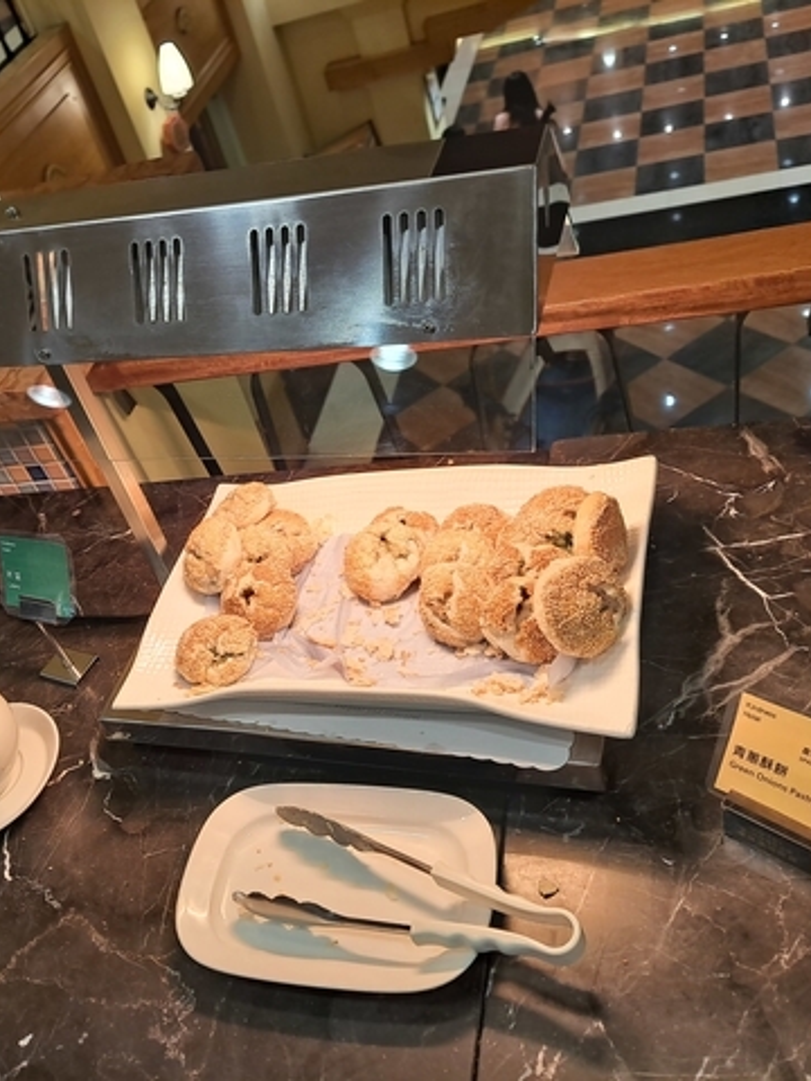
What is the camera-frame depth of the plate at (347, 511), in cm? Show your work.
Opposite edges: (159, 592), (641, 619)
Actual size across the line of sight ≈ 40.3 cm
Size in pixels = √((641 - 159)² + (619 - 592)²) = 483 px
Focal length ≈ 1000 px
Depth = focal length × actual size / size in pixels = 1000 × 40.3 / 483 = 83.4 cm
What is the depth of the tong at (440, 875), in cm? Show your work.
Opposite edges: (277, 814), (585, 935)
Actual size across the line of sight ≈ 22.6 cm
Size in pixels = √((585 - 277)² + (935 - 814)²) = 331 px
Depth = focal length × actual size / size in pixels = 1000 × 22.6 / 331 = 68.3 cm
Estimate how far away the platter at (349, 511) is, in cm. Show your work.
Opposite edges: (161, 588), (641, 615)
Actual size across the line of sight ≈ 40.2 cm
Size in pixels = √((641 - 161)² + (615 - 588)²) = 481 px
Depth = focal length × actual size / size in pixels = 1000 × 40.2 / 481 = 83.6 cm
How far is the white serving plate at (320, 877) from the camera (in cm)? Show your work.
Opposite edges: (180, 882), (491, 910)
Actual size across the line of sight ≈ 22.8 cm
Size in pixels = √((491 - 180)² + (910 - 882)²) = 312 px
Depth = focal length × actual size / size in pixels = 1000 × 22.8 / 312 = 73.1 cm
